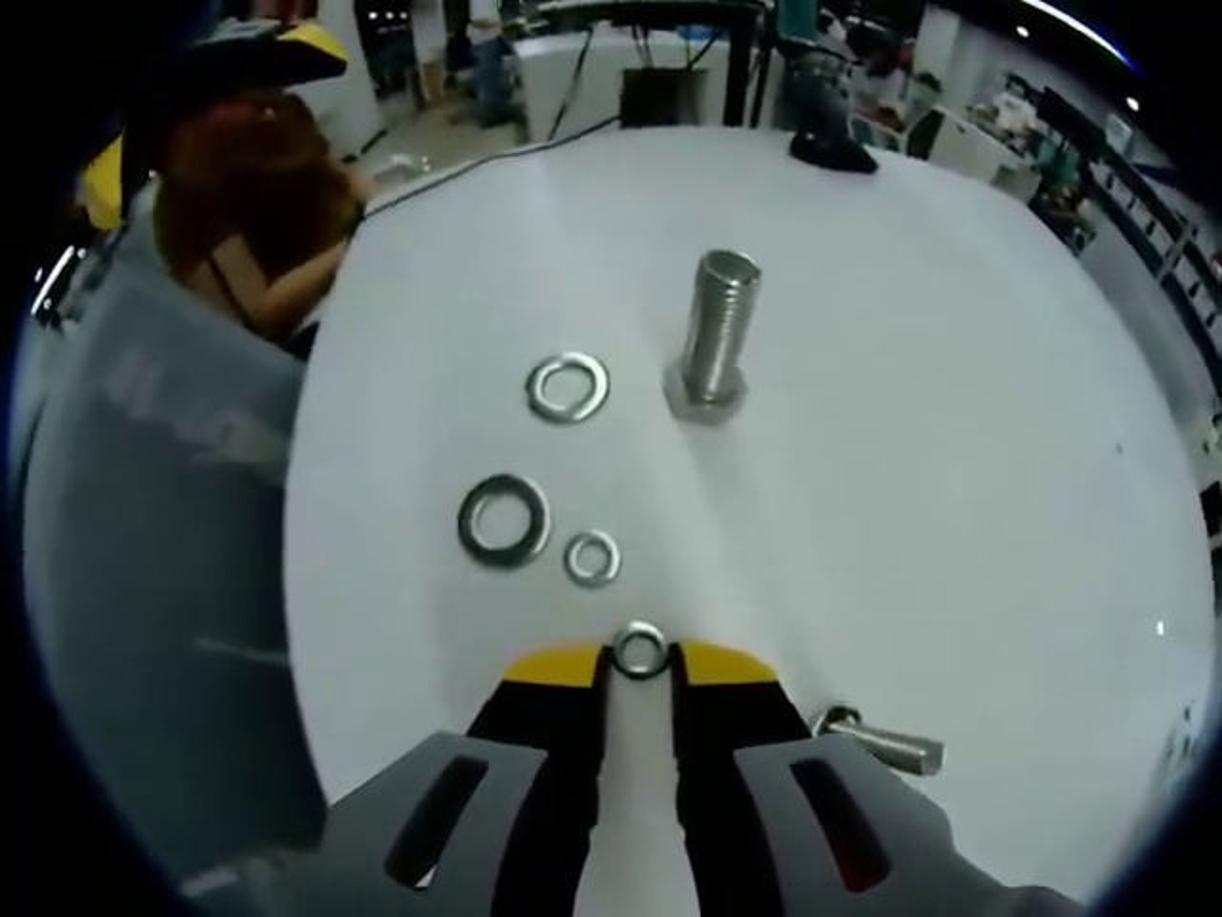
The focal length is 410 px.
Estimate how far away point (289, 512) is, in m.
0.148
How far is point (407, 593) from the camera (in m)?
0.132
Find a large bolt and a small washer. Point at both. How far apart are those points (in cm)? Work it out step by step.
Large bolt: at (707, 386), depth ≈ 14.3 cm
Small washer: at (554, 411), depth ≈ 16.2 cm
Gap in the image plane ≈ 5.9 cm
Depth gap = 16.2 − 14.3 = 1.9 cm
Straight-line distance = √(gap in the image plane² + depth gap²) = √(5.9² + 1.9²) = 6.2 cm
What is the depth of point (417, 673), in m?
0.119
